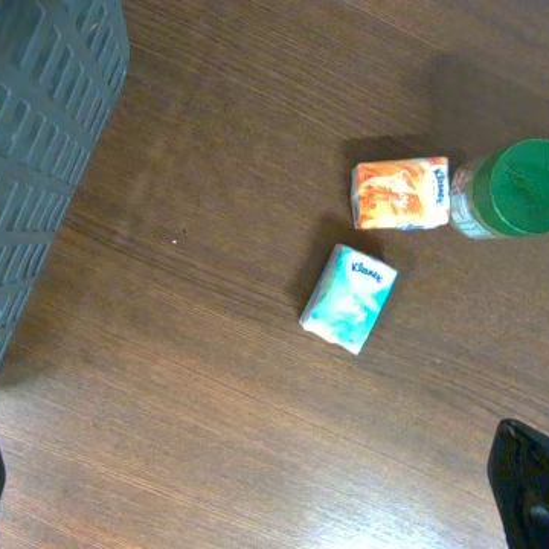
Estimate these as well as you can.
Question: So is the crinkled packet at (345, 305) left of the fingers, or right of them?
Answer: That's right.

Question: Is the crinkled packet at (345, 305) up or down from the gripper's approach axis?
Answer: You'd move down.

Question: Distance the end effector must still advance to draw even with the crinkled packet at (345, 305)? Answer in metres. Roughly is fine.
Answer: About 0.27 metres along the axis.

